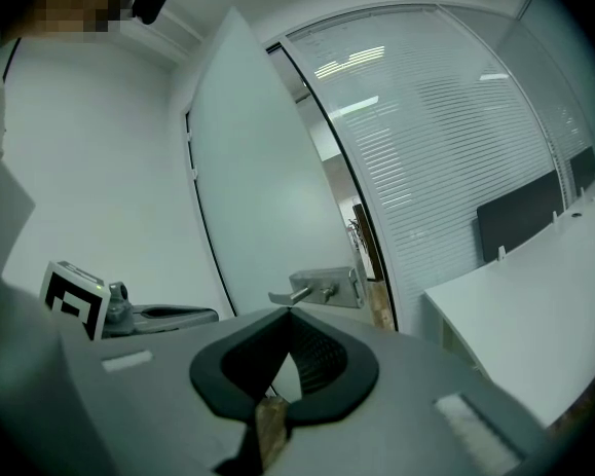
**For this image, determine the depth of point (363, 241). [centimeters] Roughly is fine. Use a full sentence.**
The distance between the lens and point (363, 241) is 59 cm.

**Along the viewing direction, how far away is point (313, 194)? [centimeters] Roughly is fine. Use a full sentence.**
From the viewpoint of this photo, point (313, 194) is 63 cm away.

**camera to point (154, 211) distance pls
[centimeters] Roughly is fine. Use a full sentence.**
The distance between the lens and point (154, 211) is 72 cm.

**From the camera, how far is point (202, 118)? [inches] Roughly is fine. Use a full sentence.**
The estimated depth of point (202, 118) from the camera is 31 in.

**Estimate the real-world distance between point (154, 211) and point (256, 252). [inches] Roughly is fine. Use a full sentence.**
As the crow flies, point (154, 211) to point (256, 252) is 27 in.

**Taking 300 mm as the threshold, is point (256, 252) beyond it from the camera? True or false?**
true

